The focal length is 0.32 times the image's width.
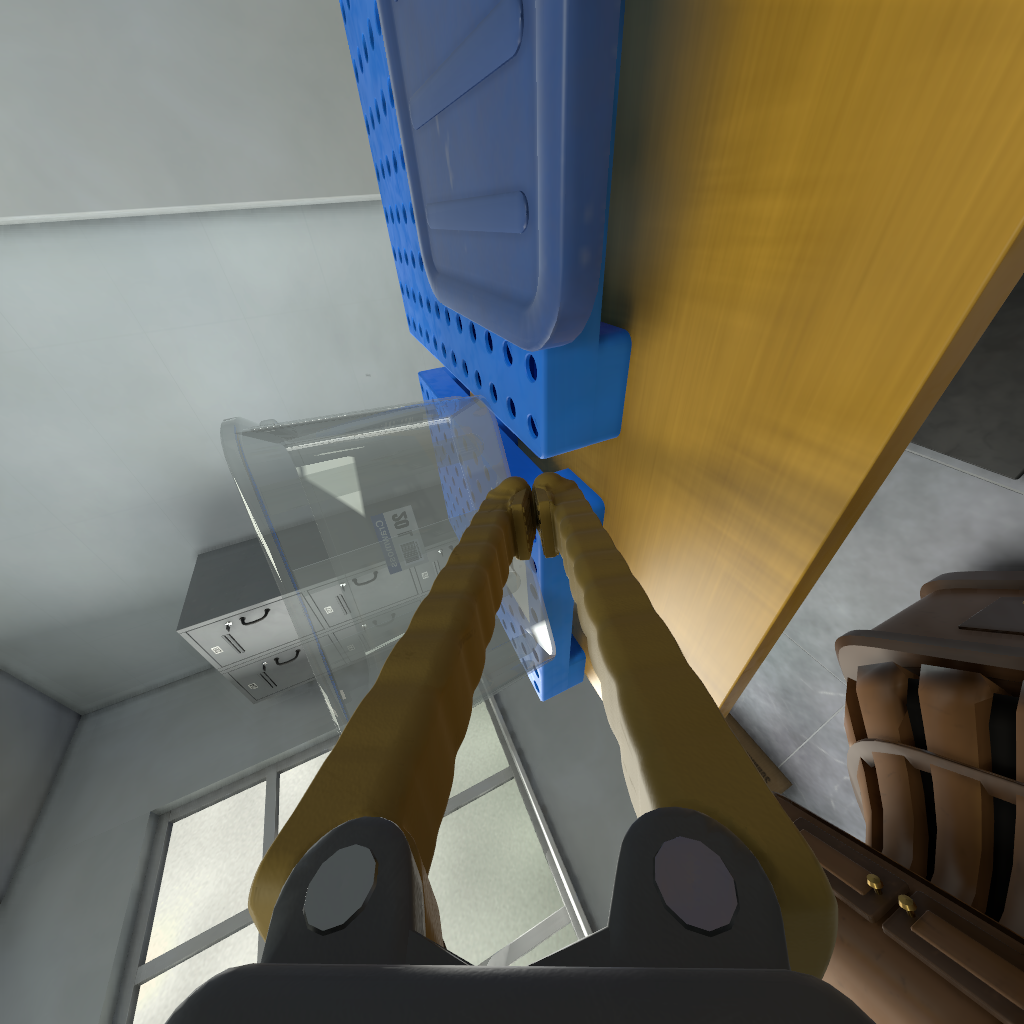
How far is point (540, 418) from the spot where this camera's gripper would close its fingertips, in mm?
106

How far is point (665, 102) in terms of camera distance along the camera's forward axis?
21.7cm

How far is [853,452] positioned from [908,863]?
519 mm

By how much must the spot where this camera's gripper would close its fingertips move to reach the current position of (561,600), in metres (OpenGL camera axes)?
(0.049, -0.114, -0.248)

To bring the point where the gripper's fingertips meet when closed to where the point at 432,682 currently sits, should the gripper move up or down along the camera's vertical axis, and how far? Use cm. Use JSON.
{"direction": "down", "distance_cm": 4.2}

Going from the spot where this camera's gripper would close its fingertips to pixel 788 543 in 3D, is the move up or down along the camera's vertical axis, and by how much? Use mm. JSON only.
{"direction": "down", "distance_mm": 21}

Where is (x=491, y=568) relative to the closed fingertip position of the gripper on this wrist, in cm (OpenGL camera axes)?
(-2.2, -2.4, 8.3)

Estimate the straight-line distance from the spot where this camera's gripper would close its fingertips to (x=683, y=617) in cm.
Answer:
20.6

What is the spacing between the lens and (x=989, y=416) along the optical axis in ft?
2.008

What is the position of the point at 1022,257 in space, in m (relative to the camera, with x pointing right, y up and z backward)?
(0.178, 0.089, -0.133)

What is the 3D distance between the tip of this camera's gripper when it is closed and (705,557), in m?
0.156

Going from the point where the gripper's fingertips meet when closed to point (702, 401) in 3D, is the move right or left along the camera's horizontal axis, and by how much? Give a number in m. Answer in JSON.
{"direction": "right", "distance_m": 0.114}

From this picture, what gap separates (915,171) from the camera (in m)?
0.140

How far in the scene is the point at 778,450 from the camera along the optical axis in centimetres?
21.8

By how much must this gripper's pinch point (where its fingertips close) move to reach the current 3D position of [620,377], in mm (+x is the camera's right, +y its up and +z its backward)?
(76, 109, -80)

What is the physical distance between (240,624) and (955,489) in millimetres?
2118

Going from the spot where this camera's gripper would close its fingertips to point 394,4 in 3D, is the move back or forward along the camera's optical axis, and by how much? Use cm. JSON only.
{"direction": "forward", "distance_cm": 4.2}

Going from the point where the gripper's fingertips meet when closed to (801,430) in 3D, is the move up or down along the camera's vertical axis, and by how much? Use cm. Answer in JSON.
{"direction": "up", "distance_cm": 4.2}

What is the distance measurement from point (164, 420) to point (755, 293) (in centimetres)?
188.9

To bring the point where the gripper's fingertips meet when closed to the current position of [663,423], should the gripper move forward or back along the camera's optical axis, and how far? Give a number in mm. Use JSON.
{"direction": "forward", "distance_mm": 62}
